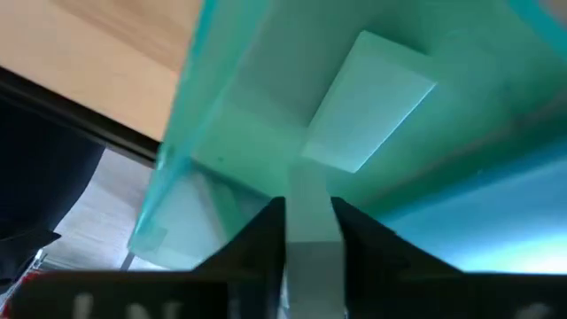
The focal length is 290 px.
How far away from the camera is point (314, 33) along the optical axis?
117mm

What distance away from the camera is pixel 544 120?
12.5 centimetres

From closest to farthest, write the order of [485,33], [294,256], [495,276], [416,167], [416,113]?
[495,276]
[294,256]
[485,33]
[416,113]
[416,167]

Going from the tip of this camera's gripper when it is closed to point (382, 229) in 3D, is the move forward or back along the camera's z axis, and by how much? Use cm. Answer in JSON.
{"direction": "back", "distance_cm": 3.5}

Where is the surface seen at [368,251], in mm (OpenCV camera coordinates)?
(21, 22, 70)

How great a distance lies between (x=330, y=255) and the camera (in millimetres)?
74

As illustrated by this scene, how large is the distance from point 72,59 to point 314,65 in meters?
0.13

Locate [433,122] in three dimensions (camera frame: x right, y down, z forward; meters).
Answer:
(0.071, -0.018, 0.136)

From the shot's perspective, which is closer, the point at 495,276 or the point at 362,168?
the point at 495,276

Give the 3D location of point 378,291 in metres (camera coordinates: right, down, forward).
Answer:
(0.022, 0.030, 0.066)

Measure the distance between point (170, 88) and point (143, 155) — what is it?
0.226 feet

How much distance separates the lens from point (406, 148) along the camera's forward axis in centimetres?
15.0

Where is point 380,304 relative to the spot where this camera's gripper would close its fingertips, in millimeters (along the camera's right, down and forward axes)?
(12, 14, -44)

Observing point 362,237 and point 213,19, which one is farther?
point 213,19

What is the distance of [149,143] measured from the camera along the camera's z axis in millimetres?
198

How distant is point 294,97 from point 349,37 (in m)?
0.04

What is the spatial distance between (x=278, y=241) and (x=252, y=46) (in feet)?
0.30

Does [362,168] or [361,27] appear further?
[362,168]

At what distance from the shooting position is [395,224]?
0.18 metres

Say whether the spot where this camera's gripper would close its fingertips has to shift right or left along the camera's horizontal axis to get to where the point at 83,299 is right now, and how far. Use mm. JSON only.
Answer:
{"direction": "left", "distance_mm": 36}

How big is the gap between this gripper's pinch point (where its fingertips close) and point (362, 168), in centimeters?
7.0

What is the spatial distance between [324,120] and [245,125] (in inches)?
1.74

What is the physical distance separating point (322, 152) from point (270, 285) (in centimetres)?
11.0

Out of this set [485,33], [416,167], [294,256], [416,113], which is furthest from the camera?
[416,167]

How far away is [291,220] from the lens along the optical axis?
8.4cm

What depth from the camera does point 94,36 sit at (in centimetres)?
14.1

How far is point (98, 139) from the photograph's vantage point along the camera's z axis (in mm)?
197
